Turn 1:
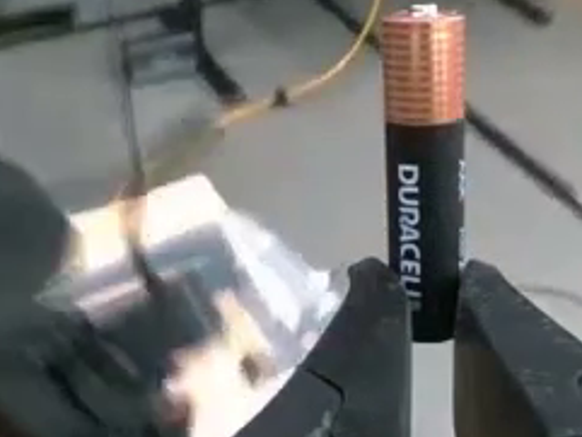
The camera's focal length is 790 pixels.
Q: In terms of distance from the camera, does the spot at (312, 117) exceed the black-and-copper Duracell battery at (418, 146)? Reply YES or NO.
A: YES.
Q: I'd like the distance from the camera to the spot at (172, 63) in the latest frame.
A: Estimated at 2.93 m.
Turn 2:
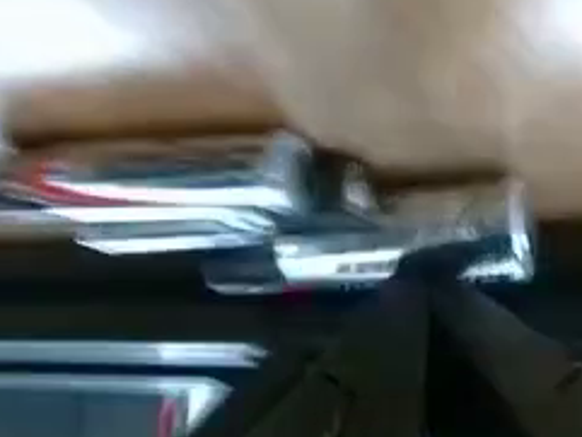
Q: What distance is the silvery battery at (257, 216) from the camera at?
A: That's 0.11 m.
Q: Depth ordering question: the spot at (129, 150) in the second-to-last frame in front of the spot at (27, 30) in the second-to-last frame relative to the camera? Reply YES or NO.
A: NO.
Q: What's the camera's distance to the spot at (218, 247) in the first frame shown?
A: About 0.86 m.
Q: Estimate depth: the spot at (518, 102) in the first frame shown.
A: Around 2.78 m.
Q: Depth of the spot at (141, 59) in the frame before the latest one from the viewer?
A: Around 2.96 m.
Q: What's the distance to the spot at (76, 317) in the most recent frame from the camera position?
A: About 0.16 m from the camera.
